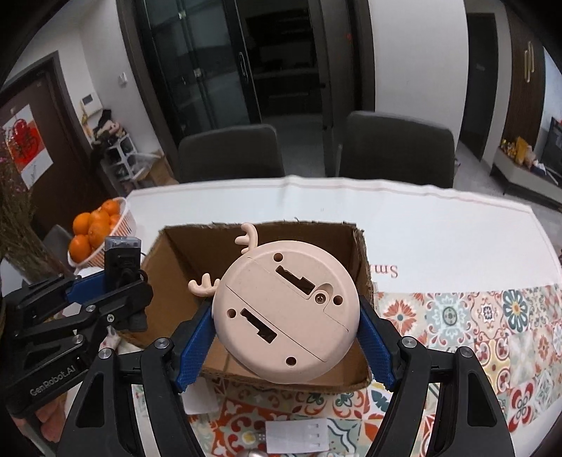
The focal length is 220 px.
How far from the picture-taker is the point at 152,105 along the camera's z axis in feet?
3.818

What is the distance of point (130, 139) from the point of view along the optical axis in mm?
1345

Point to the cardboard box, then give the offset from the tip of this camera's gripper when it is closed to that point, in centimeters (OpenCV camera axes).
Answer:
(361, 252), offset (6.6, -2.7, 5.0)

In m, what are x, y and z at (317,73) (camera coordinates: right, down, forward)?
(0.449, -2.286, 2.254)

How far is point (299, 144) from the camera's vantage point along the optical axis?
2164 mm

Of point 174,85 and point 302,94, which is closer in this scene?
point 174,85

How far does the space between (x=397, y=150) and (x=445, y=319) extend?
0.508 metres

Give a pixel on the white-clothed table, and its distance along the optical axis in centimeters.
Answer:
(422,224), 37.4 centimeters

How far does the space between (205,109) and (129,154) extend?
765mm

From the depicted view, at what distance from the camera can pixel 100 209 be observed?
45.0cm

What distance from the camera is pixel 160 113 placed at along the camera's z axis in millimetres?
1252

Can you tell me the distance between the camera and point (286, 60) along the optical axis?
7.509ft

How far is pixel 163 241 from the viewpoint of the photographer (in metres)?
0.241

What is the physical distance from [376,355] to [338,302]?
31 mm

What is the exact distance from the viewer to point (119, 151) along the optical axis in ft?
4.119

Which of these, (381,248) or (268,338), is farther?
(381,248)

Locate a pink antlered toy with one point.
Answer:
(287, 313)

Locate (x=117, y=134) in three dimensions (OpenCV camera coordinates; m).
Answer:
(-1.378, -0.887, 1.225)

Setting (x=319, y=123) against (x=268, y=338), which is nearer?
(x=268, y=338)

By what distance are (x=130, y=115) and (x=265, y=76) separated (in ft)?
6.564
